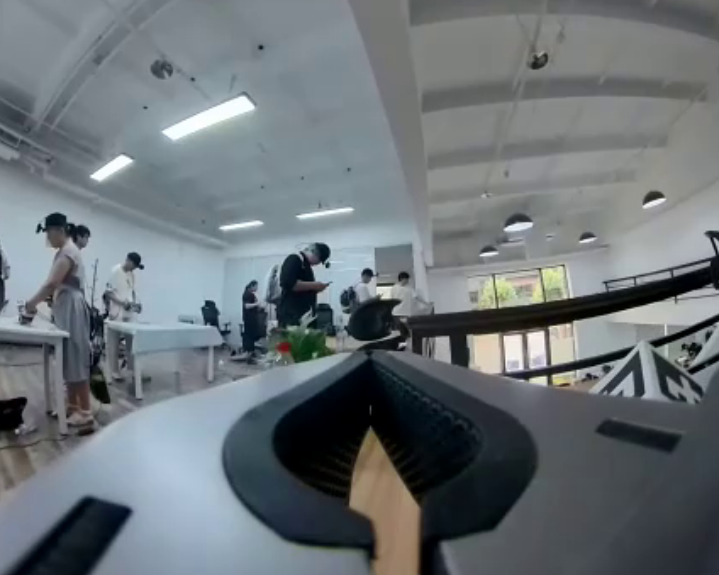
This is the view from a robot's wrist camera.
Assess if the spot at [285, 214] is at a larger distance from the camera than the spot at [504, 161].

yes

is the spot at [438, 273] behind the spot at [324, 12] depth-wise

yes

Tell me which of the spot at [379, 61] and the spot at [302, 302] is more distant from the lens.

the spot at [302, 302]

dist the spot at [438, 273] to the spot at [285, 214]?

about 14.7 ft

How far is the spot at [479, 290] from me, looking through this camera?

about 22.4 ft

